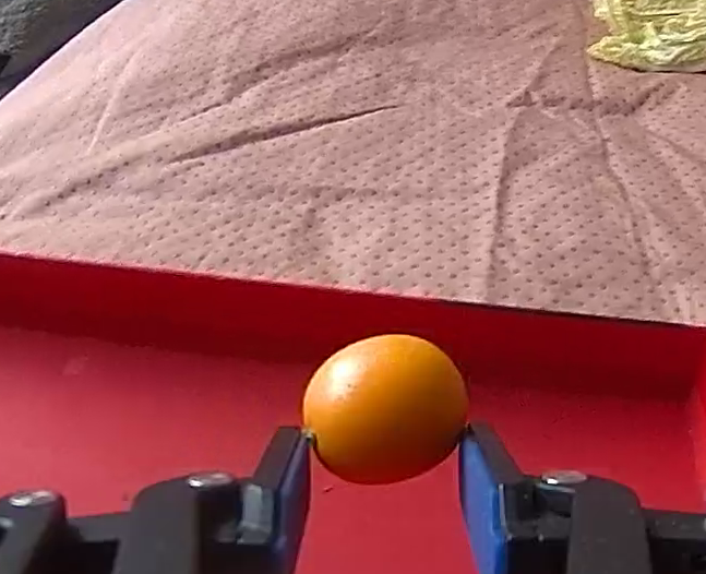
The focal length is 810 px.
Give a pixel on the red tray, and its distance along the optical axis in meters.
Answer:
(148, 285), 0.273 meters

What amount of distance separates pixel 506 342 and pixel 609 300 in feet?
0.23

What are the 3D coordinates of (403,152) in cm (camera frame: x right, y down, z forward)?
(2.4, -6.5, 38.5)

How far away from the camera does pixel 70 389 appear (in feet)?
0.90

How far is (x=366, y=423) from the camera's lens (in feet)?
0.49

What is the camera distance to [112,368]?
28.3cm

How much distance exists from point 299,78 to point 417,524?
0.27 meters

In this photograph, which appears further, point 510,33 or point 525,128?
point 510,33

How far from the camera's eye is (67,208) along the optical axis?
0.35 metres

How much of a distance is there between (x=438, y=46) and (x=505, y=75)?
0.05 meters

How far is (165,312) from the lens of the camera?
0.28m

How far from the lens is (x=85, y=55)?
499 millimetres

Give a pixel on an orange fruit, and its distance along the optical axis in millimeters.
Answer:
(385, 408), 148 millimeters

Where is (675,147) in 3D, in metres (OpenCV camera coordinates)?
(0.166, -0.071, 0.391)

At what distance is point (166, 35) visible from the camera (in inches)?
18.56

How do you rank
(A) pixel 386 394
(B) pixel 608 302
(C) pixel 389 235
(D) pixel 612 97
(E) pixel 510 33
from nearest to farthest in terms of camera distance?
(A) pixel 386 394
(B) pixel 608 302
(C) pixel 389 235
(D) pixel 612 97
(E) pixel 510 33

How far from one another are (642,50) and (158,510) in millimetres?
438

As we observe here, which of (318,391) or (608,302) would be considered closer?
(318,391)

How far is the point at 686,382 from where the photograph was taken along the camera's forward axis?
10.44 inches
